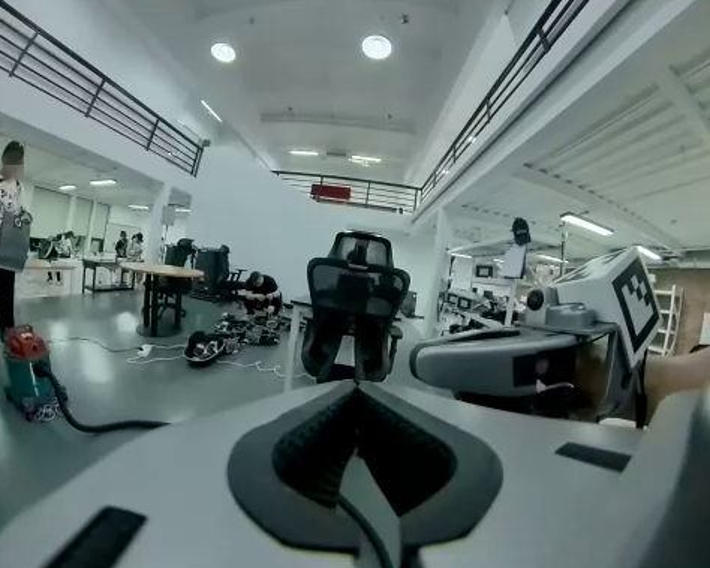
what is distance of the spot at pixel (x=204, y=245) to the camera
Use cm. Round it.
463 centimetres

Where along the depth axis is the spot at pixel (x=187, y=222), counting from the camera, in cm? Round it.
467 centimetres

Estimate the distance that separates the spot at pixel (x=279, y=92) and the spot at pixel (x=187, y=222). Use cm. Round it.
451 centimetres

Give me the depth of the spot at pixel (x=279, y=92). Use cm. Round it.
511 centimetres

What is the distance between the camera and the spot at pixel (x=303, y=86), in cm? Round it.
487 centimetres

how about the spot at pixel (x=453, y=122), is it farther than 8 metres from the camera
no

